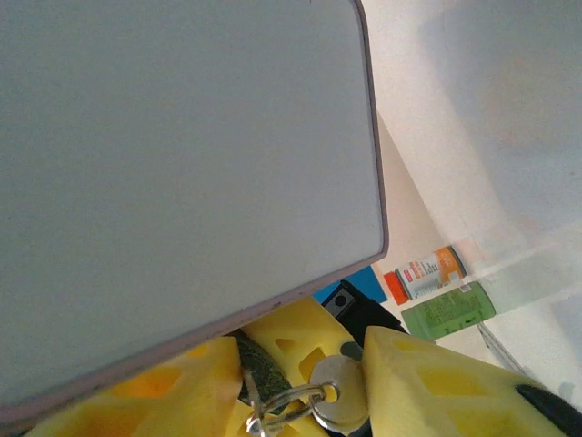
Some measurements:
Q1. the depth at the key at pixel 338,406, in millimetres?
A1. Roughly 93 mm

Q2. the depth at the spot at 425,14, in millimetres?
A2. Roughly 217 mm

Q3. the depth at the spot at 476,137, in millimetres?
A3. Roughly 236 mm

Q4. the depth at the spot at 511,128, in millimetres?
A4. Roughly 184 mm

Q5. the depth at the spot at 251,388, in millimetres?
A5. Roughly 106 mm

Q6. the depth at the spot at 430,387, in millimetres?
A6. Roughly 73 mm

